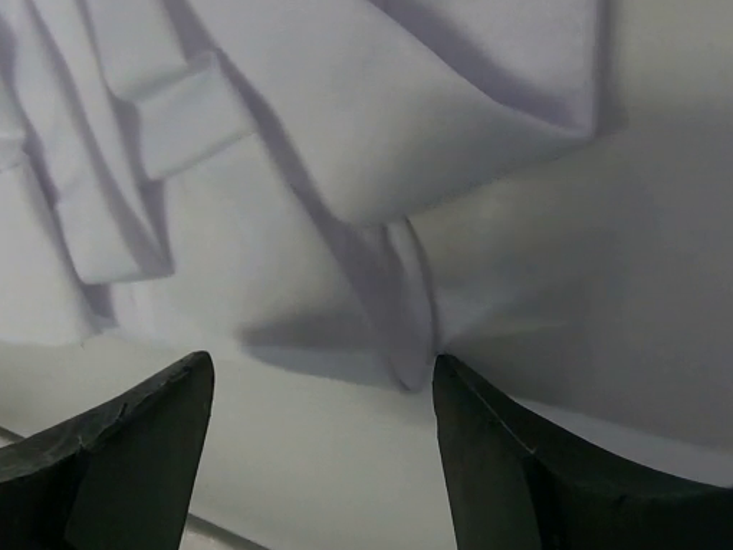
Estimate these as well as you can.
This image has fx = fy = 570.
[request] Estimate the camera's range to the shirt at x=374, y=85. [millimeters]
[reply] roughly 108 mm
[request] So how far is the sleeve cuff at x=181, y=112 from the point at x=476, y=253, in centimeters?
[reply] roughly 7.5 cm
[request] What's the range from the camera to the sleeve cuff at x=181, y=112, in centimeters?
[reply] roughly 13.0 cm
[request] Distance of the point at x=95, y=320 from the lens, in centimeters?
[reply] roughly 18.2 cm
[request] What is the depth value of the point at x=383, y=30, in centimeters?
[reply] roughly 10.2 cm
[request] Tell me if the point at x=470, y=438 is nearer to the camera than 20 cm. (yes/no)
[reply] yes
